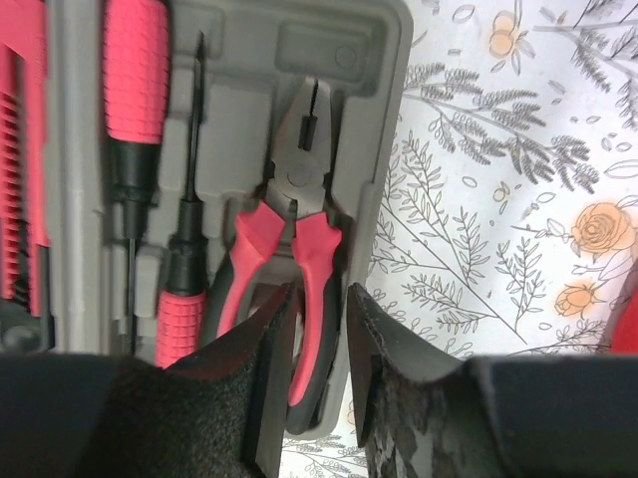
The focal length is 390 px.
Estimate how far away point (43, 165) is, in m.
0.16
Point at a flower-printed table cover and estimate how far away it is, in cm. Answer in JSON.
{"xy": [488, 149], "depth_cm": 18.2}
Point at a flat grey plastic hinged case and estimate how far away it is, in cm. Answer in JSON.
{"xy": [384, 60], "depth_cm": 15.2}
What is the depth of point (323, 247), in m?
0.16
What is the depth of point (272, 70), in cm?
16.0
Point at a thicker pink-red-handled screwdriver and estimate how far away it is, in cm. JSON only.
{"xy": [135, 80], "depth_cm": 14.6}
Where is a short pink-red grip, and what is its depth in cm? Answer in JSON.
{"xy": [184, 299], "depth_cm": 17.2}
